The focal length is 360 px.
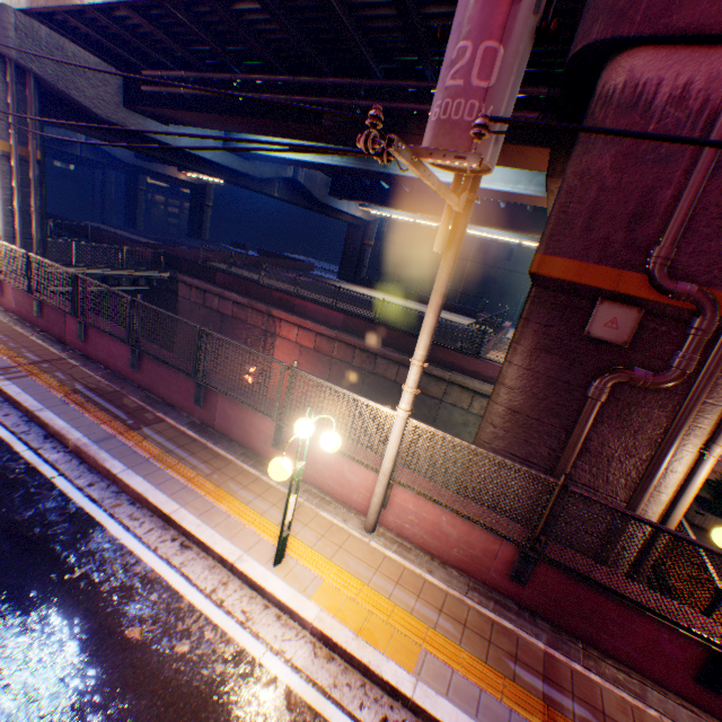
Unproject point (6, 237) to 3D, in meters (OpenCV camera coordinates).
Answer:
(-14.09, -4.91, 14.34)

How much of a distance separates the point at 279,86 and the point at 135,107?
26.1 ft

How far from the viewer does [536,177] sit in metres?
13.8

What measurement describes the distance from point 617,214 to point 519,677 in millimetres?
6407

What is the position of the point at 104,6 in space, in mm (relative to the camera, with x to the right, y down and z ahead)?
(-7493, -10358, 10539)

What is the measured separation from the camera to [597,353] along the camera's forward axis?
18.9 ft

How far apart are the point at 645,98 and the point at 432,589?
7598 mm

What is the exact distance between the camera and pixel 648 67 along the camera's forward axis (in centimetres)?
488

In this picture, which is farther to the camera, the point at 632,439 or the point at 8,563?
the point at 632,439

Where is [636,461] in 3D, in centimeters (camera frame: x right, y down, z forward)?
(440, 161, 576)

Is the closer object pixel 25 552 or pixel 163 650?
pixel 163 650

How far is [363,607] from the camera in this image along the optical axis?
193 inches

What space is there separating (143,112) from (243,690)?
819 inches

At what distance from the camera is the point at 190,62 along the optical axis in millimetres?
13594

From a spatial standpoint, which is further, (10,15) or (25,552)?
(10,15)

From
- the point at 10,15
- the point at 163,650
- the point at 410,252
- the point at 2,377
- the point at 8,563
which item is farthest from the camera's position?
the point at 410,252

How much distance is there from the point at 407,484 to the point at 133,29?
16894 mm

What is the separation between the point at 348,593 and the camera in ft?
16.5

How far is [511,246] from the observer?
44344 mm

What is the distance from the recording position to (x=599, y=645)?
5.05m

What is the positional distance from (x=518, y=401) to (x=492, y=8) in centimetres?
527

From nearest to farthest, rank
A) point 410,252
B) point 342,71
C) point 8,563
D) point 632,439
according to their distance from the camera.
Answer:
point 8,563, point 632,439, point 342,71, point 410,252

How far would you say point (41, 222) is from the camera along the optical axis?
49.6ft
